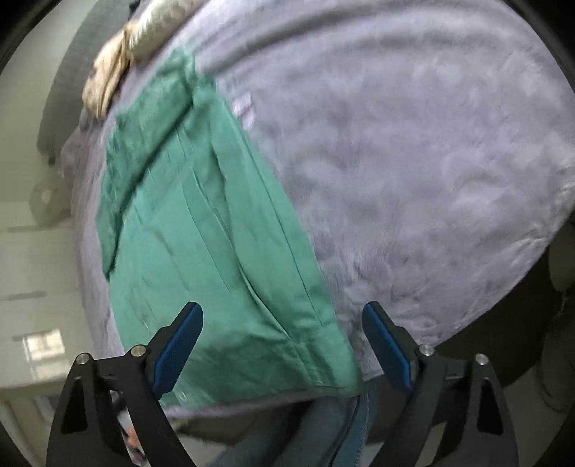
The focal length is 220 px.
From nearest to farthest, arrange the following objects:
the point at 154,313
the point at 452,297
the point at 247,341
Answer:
1. the point at 452,297
2. the point at 247,341
3. the point at 154,313

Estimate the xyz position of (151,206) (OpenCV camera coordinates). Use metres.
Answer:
(-0.184, -0.051, 0.261)

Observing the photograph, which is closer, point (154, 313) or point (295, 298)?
point (295, 298)

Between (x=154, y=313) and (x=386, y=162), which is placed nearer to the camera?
(x=386, y=162)

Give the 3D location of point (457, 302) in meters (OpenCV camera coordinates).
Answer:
(0.104, 0.036, 0.100)

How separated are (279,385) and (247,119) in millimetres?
236

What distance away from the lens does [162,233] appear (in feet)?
0.786

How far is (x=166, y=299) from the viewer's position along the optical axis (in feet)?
0.736

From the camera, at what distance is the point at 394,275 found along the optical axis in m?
0.119

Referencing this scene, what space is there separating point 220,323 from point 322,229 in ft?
0.355

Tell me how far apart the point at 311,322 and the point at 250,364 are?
0.071 meters

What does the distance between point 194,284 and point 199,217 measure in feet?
0.216

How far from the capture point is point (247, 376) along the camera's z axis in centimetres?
16.0

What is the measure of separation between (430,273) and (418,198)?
1.77 inches

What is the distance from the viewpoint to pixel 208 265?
187 millimetres

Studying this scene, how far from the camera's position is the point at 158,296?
239 mm

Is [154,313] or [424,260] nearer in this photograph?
[424,260]

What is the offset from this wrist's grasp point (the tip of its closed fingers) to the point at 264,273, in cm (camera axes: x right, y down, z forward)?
(-1.4, -1.8, 0.3)

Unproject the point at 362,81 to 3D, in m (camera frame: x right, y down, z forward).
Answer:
(0.057, -0.120, 0.123)

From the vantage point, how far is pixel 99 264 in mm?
527

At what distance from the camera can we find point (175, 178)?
0.784 feet

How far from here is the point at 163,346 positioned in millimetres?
70

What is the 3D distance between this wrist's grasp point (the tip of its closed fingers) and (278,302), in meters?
0.005

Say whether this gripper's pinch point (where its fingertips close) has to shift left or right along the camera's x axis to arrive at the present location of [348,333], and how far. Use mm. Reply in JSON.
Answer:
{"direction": "right", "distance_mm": 40}

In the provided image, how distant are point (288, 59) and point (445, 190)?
0.622 ft

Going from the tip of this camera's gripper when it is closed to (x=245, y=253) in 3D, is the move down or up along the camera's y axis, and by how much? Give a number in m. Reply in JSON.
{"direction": "up", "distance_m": 0.030}

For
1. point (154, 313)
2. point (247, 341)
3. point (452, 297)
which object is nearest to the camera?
point (452, 297)
